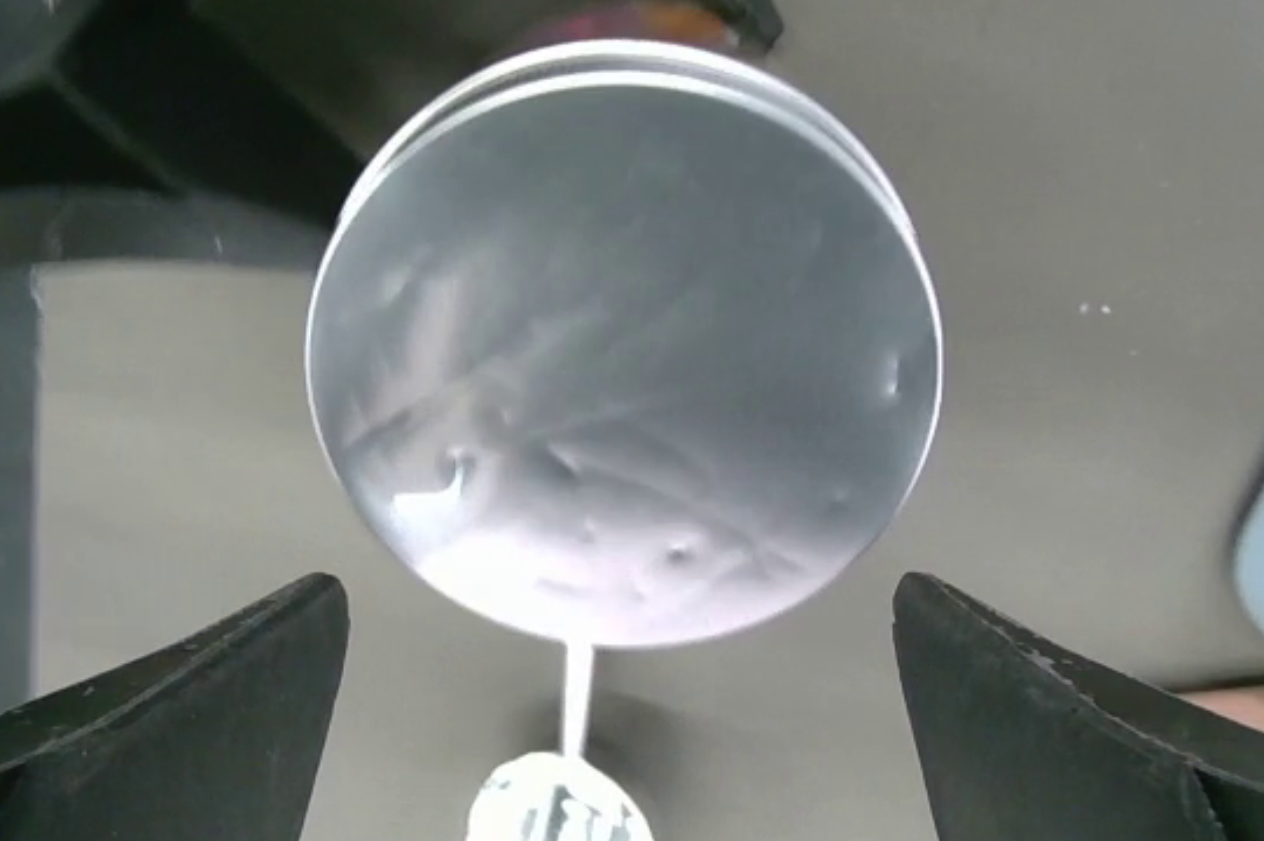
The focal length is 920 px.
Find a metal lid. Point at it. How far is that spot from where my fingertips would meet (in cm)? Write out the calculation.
Where the fingertips would meet: at (617, 599), depth ≈ 14.9 cm
Metal lid: at (627, 332), depth ≈ 11.1 cm
Ahead = object depth − fingertip depth = 11.1 − 14.9 = -3.8 cm
Right of the fingertips ≈ 0.2 cm
Down from the fingertips ≈ -3.7 cm
Total distance = √(ahead² + right² + down²) = √((-3.8)² + 0.2² + (-3.7)²) = 5.3 cm
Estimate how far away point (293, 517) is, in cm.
25.5
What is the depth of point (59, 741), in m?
0.08
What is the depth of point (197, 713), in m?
0.10
